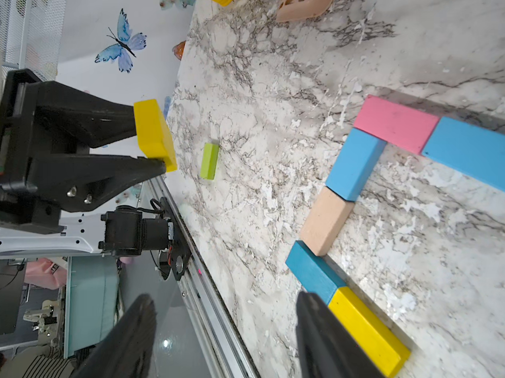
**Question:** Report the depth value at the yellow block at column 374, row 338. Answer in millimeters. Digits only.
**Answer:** 207

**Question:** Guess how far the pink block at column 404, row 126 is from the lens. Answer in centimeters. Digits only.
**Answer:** 20.8

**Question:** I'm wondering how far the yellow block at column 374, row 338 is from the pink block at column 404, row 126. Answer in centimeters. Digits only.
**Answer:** 15.6

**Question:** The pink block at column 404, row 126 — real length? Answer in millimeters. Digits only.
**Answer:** 56

